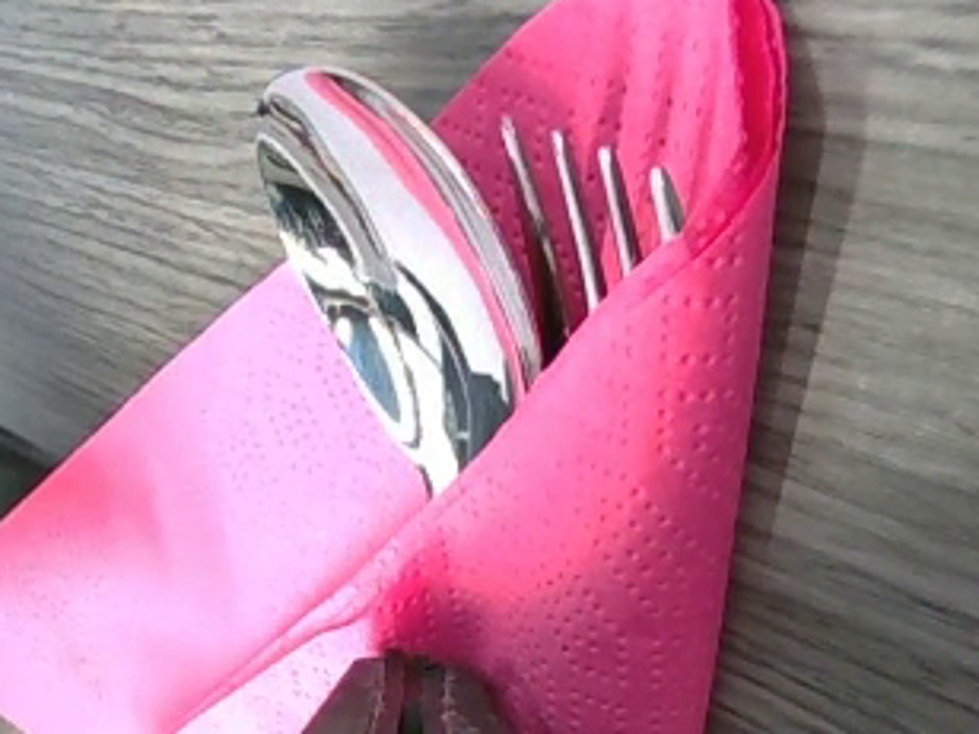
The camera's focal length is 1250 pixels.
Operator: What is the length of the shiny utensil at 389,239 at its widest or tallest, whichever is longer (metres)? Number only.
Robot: 0.037
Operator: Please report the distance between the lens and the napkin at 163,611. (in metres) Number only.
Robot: 0.197
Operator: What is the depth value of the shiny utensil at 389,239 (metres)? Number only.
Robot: 0.114
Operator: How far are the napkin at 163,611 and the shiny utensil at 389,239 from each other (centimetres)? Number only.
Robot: 9.9
